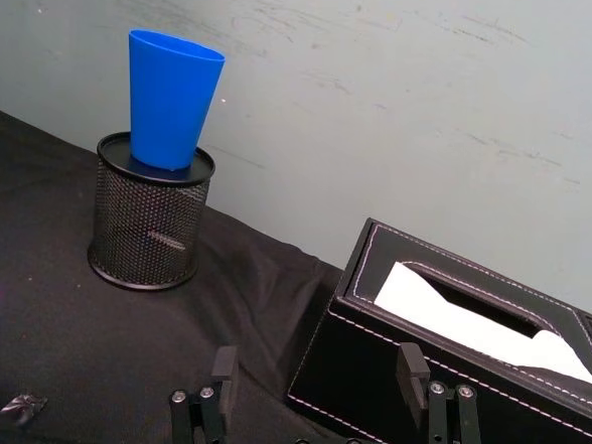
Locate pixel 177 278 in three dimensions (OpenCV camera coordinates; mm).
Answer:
(-96, 46, 319)

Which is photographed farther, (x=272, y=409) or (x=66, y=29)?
(x=66, y=29)

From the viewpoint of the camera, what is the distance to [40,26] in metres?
0.77

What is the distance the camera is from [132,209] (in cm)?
26.9

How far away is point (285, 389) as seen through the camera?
26.5 cm

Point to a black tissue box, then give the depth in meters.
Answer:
(451, 358), 0.203 meters

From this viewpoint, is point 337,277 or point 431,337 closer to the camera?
point 431,337

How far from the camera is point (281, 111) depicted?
691 millimetres

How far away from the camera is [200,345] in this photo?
275mm

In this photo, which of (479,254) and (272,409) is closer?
(272,409)

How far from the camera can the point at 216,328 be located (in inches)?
11.52

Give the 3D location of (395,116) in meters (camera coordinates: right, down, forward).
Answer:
(0.159, -0.170, 0.640)

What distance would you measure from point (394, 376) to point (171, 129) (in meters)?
0.21

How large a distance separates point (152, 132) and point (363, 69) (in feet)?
1.48

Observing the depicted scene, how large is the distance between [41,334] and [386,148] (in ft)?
1.83

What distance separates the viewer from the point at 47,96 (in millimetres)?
827

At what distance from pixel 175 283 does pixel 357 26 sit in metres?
0.49

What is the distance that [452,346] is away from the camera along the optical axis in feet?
0.67
